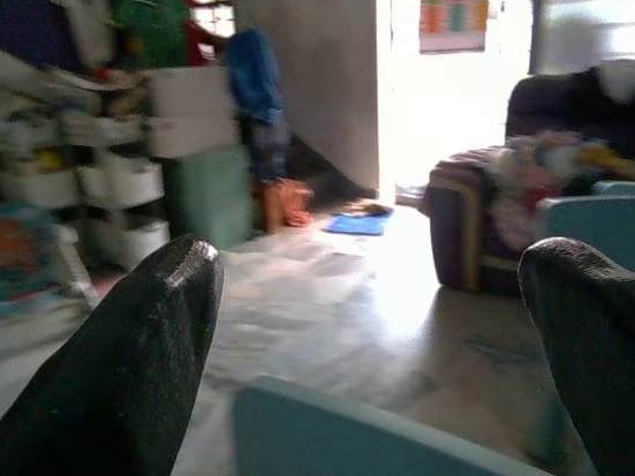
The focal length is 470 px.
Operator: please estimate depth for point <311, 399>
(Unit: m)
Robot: 0.448
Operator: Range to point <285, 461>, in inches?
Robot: 18.5
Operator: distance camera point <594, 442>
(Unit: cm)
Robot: 8.1
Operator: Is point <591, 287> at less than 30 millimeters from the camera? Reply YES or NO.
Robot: NO
